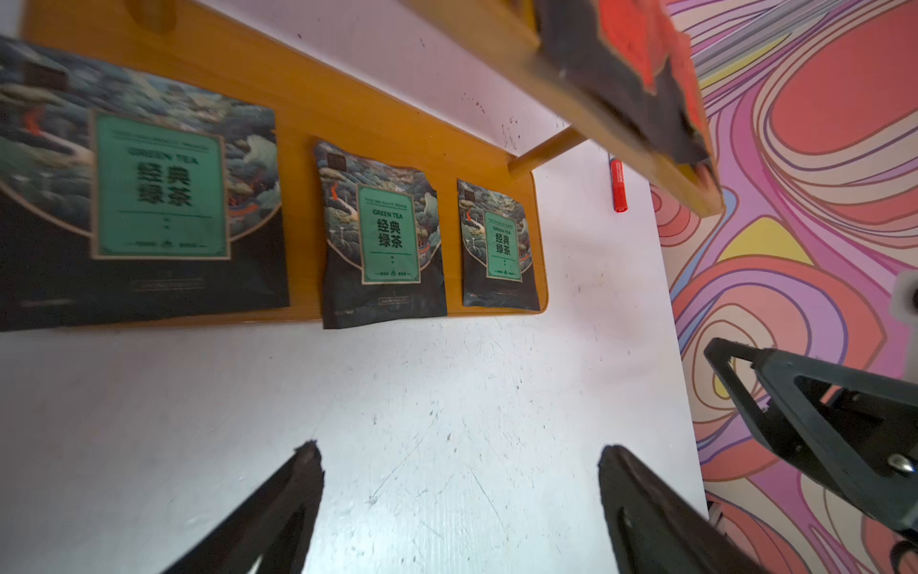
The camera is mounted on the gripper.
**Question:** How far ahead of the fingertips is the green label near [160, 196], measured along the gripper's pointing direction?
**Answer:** Around 2.3 inches

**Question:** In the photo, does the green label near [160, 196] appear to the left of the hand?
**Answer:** Yes

